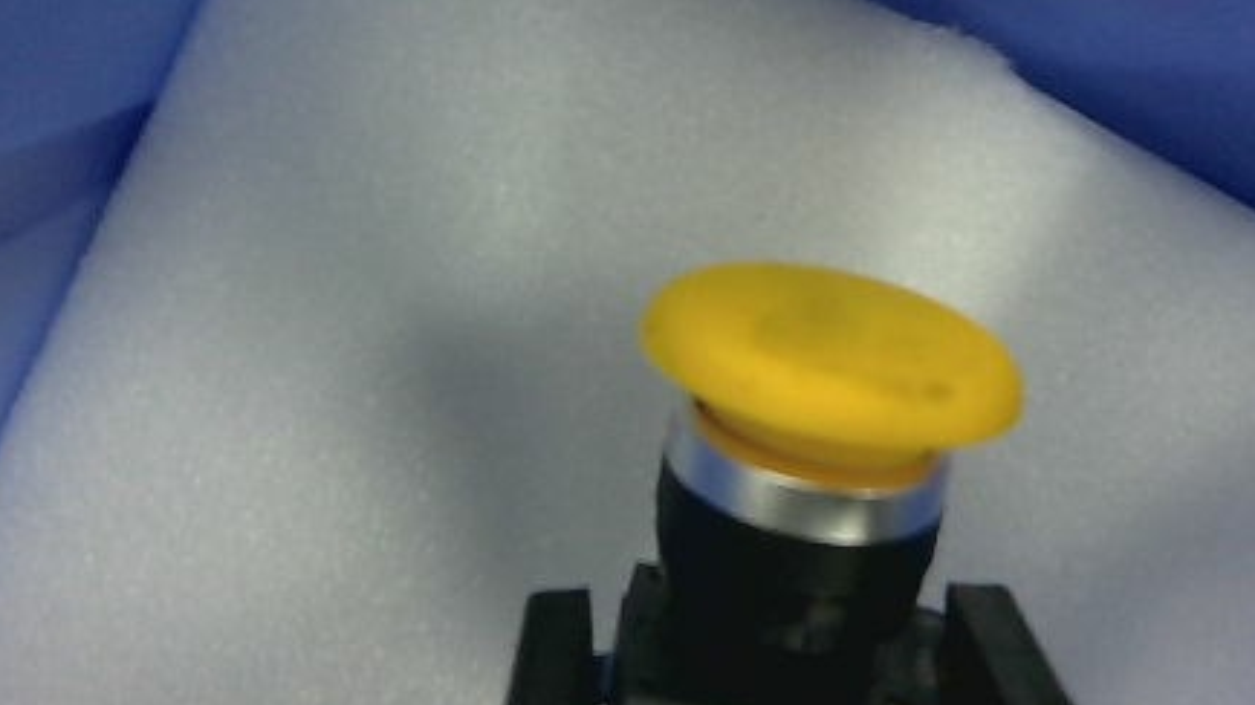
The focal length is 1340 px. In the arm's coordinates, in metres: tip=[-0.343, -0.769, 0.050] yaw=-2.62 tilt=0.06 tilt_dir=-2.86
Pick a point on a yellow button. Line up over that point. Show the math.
Yellow button: at (845, 371)
Where the gripper would land: (767, 665)
Offset right in the image ≈ 0.006 m
Offset up in the image ≈ 0.041 m
Image right, in the arm's axes = (cos(yaw), sin(yaw)) = (cos(-2.62), sin(-2.62)) = (-0.867, -0.498)
Image up, in the arm's axes = (-sin(yaw), cos(yaw)) = (0.498, -0.867)
Move = offset right · image right + offset up · image up = 0.006 · (-0.867, -0.498) + 0.041 · (0.498, -0.867) = (0.015, -0.039) m
Target = tip + move = (-0.343, -0.769) + (0.015, -0.039) = (-0.328, -0.808) m
Distance to move = √(0.015² + (-0.039)²) = 0.042 m
Lined up already (within 0.02 m)? 0.042 ≥ 0.02, so no
